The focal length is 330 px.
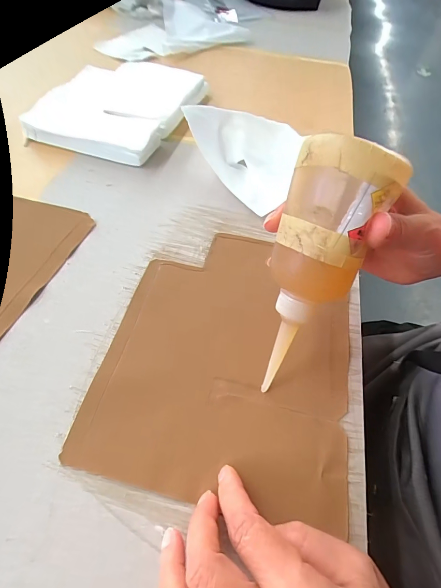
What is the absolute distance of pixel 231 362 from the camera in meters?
0.27

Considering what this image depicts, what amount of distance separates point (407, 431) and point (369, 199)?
8.66 inches

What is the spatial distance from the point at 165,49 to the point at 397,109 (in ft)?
7.01

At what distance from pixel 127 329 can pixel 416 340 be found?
0.33 m

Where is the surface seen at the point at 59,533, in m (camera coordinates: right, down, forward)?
(-0.098, 0.147, 0.199)

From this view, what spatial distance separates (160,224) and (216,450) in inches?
9.32

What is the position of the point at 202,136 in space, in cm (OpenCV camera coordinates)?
(-2.2, -19.3, 39.9)

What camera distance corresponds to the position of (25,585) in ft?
0.60

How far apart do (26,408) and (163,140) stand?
1.197 feet

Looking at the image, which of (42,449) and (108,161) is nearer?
(42,449)

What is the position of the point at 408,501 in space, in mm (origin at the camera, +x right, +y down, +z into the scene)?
(145, 160, 251)

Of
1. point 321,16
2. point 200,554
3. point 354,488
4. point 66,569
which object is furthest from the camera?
point 321,16

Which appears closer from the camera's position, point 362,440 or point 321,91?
point 362,440

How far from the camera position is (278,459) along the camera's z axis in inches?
8.93

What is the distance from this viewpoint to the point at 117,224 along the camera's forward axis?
354 mm

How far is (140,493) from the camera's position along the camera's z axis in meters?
0.21

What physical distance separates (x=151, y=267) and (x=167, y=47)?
49.4cm

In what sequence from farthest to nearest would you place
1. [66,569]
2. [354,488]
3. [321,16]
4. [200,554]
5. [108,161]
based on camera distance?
[321,16], [108,161], [354,488], [66,569], [200,554]

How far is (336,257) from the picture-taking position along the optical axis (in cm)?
19.0

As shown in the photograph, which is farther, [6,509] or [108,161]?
[108,161]

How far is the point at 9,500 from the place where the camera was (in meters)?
0.21

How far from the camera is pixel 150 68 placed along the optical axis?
1.685 feet

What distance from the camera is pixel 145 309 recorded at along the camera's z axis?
0.29m
